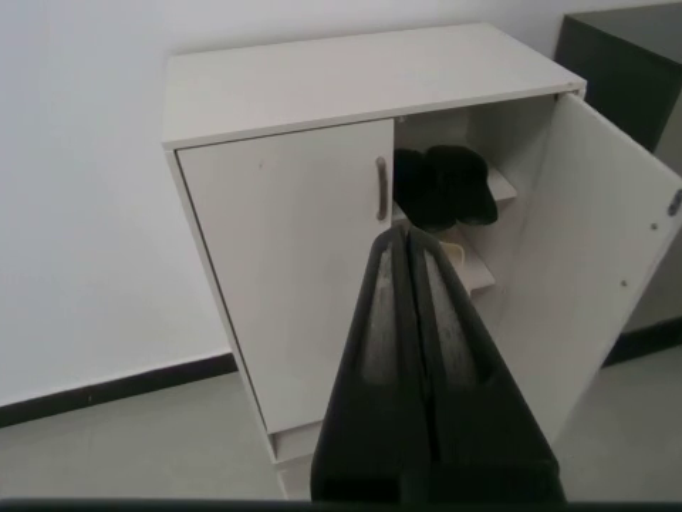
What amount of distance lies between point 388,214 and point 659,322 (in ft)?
3.091

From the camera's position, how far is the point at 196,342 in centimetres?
115.7

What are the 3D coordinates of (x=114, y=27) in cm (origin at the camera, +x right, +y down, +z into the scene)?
(-32.6, -33.0, 69.8)

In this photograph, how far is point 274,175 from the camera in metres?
0.563

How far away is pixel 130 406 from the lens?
1.194 metres

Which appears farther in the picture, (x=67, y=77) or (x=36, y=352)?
(x=36, y=352)

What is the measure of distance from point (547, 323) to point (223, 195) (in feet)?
1.943

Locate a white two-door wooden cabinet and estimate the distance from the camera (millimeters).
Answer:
(340, 86), 596 millimeters

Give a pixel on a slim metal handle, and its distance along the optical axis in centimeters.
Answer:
(382, 188), 61.3 centimeters

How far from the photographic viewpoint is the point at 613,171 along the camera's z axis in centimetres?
58.5

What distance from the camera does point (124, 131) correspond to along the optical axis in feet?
2.600

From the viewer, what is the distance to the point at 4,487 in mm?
1078

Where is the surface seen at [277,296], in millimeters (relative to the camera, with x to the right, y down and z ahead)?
(-91, 59, 696)

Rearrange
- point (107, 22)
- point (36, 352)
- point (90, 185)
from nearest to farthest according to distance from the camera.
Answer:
point (107, 22) < point (90, 185) < point (36, 352)

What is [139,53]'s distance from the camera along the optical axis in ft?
2.384

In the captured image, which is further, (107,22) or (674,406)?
(674,406)

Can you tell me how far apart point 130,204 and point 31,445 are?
0.696 meters

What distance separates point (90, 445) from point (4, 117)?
0.769 metres

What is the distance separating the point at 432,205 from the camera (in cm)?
75.3
